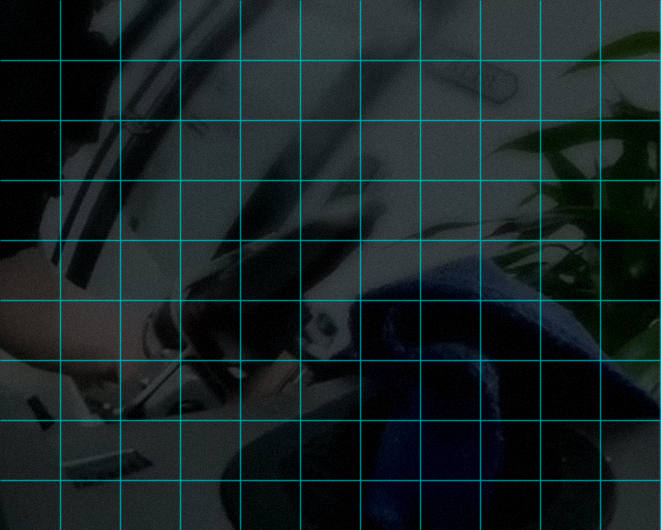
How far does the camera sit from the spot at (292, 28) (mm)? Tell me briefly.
About 993 millimetres.
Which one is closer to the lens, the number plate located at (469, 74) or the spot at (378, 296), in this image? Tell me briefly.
The spot at (378, 296) is closer to the camera.
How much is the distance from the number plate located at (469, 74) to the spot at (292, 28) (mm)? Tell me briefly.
Approximately 764 millimetres.
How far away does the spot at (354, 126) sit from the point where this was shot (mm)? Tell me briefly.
About 760 millimetres.
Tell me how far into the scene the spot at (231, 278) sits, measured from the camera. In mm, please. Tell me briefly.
I'd estimate 139 millimetres.
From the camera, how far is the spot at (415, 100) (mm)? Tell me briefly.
Estimated at 690 millimetres.
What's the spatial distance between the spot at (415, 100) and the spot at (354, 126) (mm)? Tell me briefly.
Around 181 millimetres, point to point.
